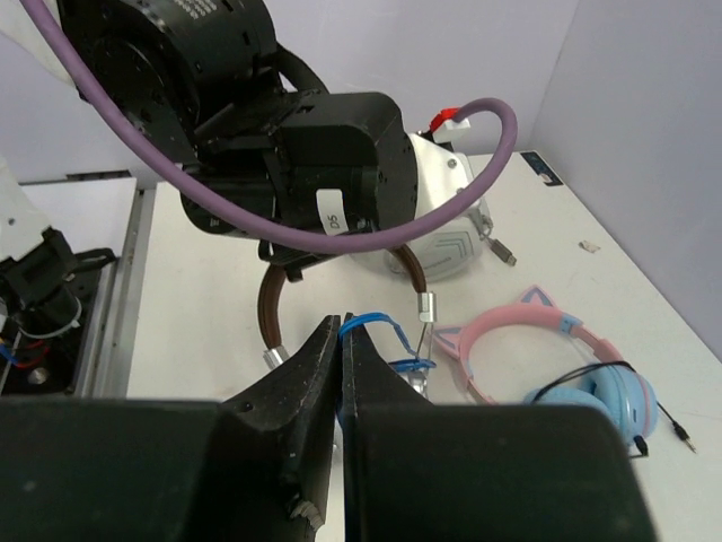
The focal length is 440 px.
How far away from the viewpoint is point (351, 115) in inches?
7.36

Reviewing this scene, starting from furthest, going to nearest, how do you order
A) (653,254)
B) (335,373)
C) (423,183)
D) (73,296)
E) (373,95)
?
(653,254) → (73,296) → (423,183) → (373,95) → (335,373)

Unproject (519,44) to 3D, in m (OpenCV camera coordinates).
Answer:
(0.262, -0.386, 0.726)

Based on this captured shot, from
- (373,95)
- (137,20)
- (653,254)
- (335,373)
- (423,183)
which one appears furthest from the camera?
(653,254)

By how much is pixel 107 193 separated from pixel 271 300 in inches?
18.83

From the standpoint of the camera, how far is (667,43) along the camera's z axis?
56.7 cm

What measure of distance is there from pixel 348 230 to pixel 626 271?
0.591 meters

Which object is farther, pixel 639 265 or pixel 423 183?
pixel 639 265

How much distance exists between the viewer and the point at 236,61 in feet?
0.636

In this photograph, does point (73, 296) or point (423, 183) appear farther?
point (73, 296)

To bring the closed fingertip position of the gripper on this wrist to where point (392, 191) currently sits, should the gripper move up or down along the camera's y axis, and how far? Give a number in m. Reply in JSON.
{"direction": "up", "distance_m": 0.056}

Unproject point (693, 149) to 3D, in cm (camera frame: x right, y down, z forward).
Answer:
(41.8, -16.1, 55.1)

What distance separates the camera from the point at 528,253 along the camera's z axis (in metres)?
0.659

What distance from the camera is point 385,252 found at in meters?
0.561

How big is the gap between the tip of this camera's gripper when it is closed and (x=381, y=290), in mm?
447

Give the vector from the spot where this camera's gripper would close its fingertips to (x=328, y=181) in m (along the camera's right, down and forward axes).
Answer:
(-0.008, -0.059, 0.048)

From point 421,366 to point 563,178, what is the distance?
0.583 meters

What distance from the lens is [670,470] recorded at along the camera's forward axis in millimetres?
449

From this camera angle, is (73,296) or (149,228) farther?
(149,228)

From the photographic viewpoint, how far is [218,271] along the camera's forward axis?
1.983ft

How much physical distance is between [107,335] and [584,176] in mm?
759

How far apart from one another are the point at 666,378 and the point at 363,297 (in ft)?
1.243

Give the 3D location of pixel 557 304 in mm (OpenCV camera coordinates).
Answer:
(265, 36, 594)

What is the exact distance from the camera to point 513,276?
24.66 inches

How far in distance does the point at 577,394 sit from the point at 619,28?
54.7 cm

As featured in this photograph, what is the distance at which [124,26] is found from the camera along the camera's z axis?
6.72 inches

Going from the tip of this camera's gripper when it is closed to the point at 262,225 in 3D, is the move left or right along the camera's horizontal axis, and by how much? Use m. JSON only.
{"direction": "left", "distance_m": 0.032}
